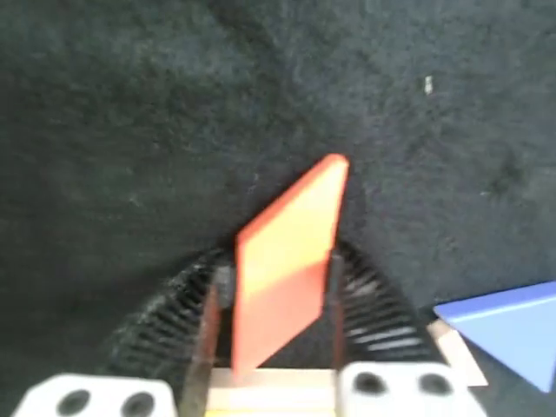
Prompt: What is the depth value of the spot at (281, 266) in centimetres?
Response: 11.9

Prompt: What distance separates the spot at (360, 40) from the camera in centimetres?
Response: 10.9

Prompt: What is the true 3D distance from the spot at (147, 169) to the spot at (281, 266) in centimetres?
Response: 4.8

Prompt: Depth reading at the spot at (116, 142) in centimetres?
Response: 10.6

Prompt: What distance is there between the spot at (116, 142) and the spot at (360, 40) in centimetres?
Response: 7.2

